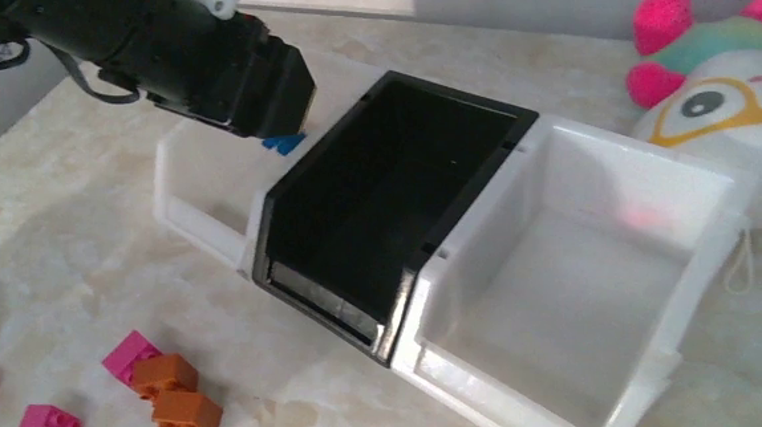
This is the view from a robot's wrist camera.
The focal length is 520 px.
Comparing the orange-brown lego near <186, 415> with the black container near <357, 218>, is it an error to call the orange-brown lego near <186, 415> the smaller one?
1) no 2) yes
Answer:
1
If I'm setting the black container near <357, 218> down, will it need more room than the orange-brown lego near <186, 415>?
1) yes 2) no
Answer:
1
